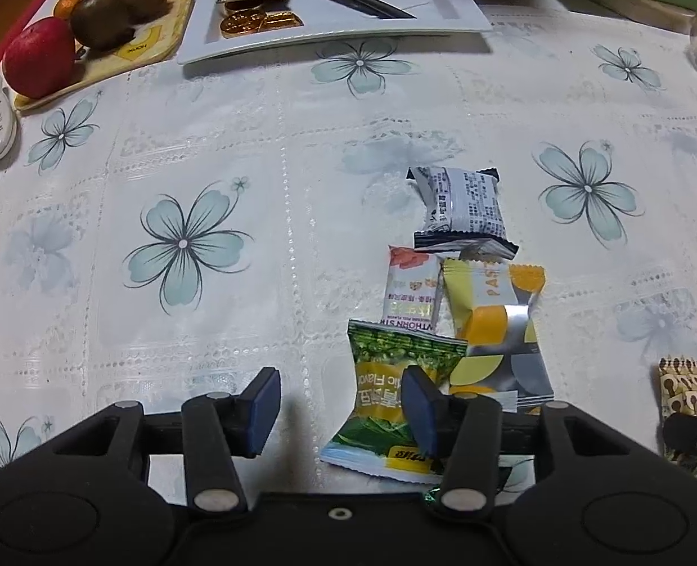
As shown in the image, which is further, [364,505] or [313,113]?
[313,113]

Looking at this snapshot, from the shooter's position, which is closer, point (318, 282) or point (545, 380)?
point (545, 380)

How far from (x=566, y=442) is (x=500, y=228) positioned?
14.4cm

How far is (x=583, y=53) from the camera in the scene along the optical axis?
0.972ft

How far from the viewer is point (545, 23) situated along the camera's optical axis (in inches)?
12.34

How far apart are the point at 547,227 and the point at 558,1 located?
31.2cm

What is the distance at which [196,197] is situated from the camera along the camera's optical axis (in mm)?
241

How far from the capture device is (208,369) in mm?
199

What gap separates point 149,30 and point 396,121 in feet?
0.912

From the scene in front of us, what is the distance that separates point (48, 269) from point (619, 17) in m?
0.593

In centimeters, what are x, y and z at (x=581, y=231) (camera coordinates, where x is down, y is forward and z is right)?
(-3.1, 22.3, 14.0)

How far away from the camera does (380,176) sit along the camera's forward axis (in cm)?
24.2

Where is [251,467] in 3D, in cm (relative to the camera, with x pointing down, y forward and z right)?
(8.6, 17.9, -4.5)

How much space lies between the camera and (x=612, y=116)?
26.3cm

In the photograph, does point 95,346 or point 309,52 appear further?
point 309,52

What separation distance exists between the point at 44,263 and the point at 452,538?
28.5 centimetres

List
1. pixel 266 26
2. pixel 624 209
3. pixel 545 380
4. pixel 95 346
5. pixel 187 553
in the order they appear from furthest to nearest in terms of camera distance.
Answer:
1. pixel 266 26
2. pixel 624 209
3. pixel 95 346
4. pixel 545 380
5. pixel 187 553

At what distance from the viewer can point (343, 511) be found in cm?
6.1

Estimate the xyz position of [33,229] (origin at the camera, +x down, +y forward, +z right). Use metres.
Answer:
(-0.038, 0.240, -0.228)

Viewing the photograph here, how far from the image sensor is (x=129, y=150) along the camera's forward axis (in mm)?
261

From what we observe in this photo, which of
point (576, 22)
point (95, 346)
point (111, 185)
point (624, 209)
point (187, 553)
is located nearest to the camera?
point (187, 553)

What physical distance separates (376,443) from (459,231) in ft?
0.348

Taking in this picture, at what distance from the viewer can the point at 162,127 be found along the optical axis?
0.878ft
